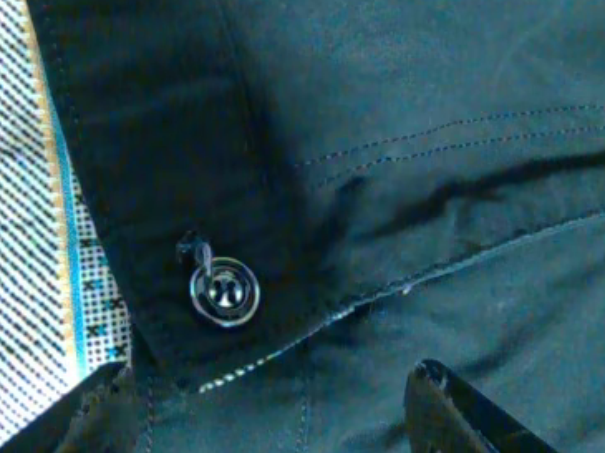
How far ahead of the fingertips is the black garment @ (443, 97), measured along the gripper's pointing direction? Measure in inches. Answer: about 3 inches
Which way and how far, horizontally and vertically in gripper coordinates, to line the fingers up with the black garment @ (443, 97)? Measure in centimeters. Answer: 5 centimeters right, 3 centimeters up
